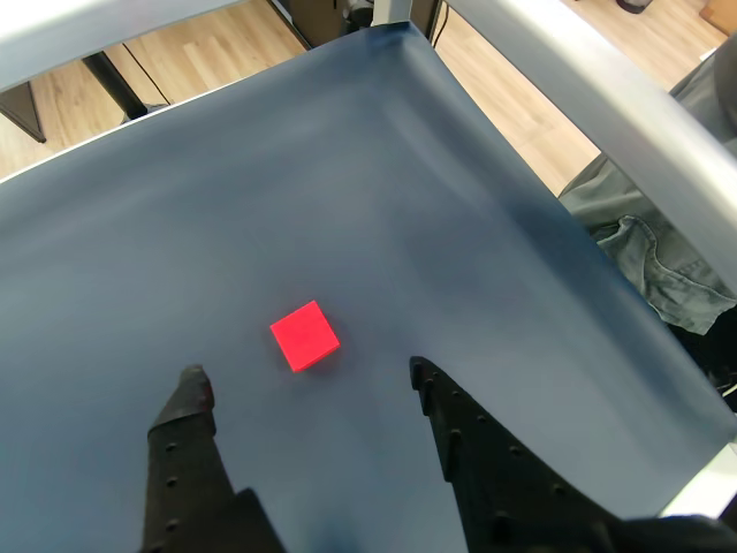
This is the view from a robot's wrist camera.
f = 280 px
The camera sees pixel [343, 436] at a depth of 0.165m.
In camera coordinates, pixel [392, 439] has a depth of 0.165m.
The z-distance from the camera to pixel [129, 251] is 0.191m.
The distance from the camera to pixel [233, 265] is 0.190m.
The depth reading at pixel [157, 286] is 0.186m.
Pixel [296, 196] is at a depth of 0.206m.
